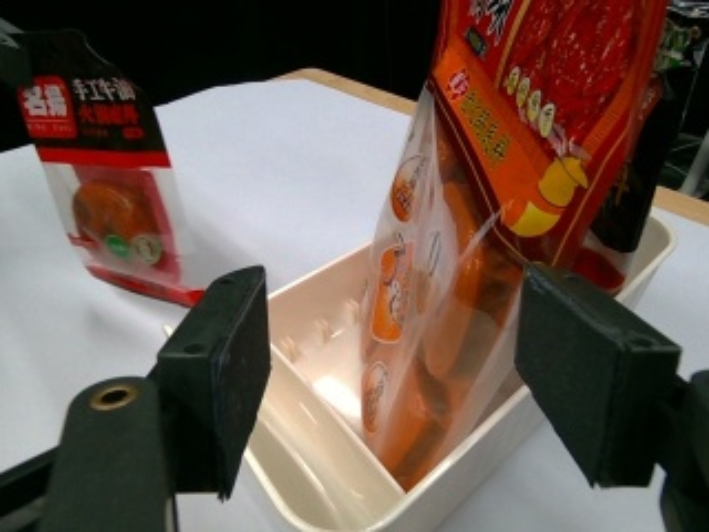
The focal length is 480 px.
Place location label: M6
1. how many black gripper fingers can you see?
There are two black gripper fingers in view.
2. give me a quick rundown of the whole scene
A cream plastic bin sits on a white table with a tall red and orange food packet standing in it, and a darker packet behind that. Another packet with a black and red top and a clear window stands on the table to the left. The background is mostly dark, and black gripper parts show at the sides.
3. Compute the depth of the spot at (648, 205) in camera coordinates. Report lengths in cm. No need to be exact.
20 centimeters
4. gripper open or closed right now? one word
Open
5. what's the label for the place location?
The place location label is M6.
